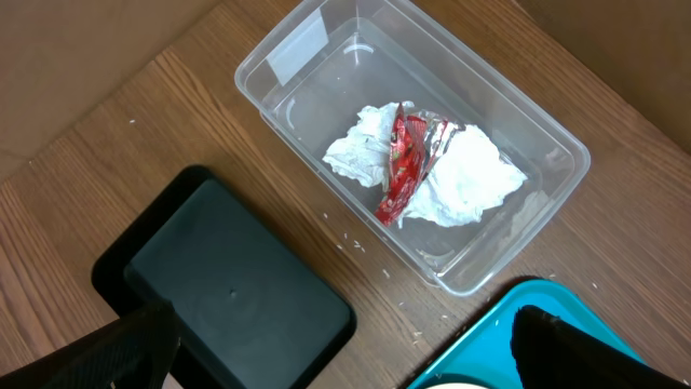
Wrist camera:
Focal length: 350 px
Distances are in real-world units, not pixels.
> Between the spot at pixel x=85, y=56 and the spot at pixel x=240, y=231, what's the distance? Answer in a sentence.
The direct distance between the spot at pixel x=85, y=56 and the spot at pixel x=240, y=231 works out to 28.0 cm.
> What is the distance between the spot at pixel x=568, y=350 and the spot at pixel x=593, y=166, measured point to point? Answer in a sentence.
A string stretched from the spot at pixel x=568, y=350 to the spot at pixel x=593, y=166 would measure 43.4 cm.
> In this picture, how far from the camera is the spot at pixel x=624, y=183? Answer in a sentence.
The camera is separated from the spot at pixel x=624, y=183 by 41.5 cm.
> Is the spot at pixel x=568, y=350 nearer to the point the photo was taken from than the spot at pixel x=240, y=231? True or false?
True
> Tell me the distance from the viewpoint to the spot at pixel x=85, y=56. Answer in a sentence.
The distance from the camera to the spot at pixel x=85, y=56 is 41.7 cm.
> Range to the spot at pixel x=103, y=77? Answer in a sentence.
From where the picture was taken, the spot at pixel x=103, y=77 is about 45.3 cm away.
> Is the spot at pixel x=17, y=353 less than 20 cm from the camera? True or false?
False
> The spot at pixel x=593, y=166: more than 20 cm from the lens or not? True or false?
True
